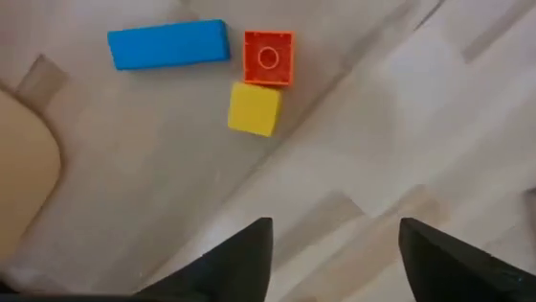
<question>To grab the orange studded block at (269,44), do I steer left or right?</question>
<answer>left</answer>
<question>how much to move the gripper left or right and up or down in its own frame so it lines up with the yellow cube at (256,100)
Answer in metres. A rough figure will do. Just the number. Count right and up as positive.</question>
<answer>[-0.04, 0.03]</answer>
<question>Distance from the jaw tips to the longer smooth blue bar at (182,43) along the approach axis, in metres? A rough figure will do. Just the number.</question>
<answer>0.12</answer>
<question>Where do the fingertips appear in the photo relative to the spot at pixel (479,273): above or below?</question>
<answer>Above.</answer>
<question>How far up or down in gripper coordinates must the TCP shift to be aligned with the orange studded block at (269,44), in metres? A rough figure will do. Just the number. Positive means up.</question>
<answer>0.07</answer>
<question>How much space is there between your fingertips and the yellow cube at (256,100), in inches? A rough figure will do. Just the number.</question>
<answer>5</answer>
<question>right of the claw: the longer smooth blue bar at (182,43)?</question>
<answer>No.</answer>
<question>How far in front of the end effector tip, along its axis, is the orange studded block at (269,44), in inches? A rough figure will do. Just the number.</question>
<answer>4</answer>
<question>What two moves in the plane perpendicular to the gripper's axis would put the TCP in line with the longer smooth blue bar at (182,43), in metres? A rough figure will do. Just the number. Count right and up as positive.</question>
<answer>[-0.09, 0.07]</answer>
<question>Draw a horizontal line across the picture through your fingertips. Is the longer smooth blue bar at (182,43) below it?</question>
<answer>No.</answer>
